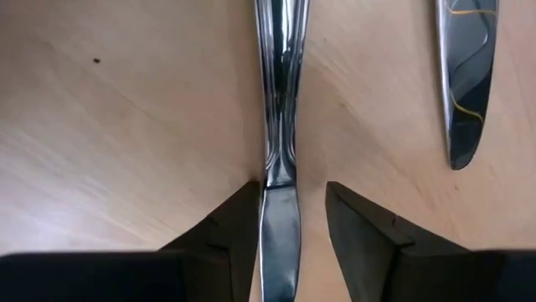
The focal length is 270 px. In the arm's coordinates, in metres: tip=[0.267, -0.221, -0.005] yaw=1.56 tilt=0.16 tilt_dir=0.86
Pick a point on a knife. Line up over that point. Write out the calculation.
Knife: at (282, 101)
Spot straight below the gripper: (294, 195)
Gap right in the picture ≈ -0.006 m
Gap up in the picture ≈ 0.039 m
Picture right, in the arm's axes = (cos(yaw), sin(yaw)) = (cos(1.56), sin(1.56)) = (0.011, 1.000)
Picture up, in the arm's axes = (-sin(yaw), cos(yaw)) = (-1.000, 0.011)
Move = gap right × picture right + gap up × picture up = -0.006 × (0.011, 1.000) + 0.039 × (-1.000, 0.011) = (-0.039, -0.006) m
New position = tip + move = (0.267, -0.221) + (-0.039, -0.006) = (0.228, -0.227) m
Length of the move = √((-0.039)² + (-0.006)²) = 0.039 m
Already lined up (within 0.02 m)? 0.039 ≥ 0.02, so no
